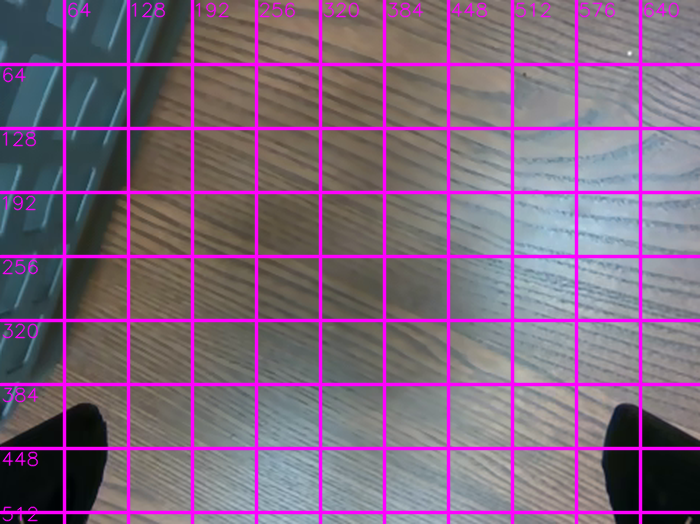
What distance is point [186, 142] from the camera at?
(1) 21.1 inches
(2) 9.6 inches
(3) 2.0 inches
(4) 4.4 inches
2
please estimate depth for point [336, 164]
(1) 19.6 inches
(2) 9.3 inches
2
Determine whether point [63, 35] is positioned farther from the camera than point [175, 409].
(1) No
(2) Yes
1
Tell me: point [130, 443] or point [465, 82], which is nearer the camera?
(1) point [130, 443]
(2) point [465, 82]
2
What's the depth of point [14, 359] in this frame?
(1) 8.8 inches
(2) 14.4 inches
1
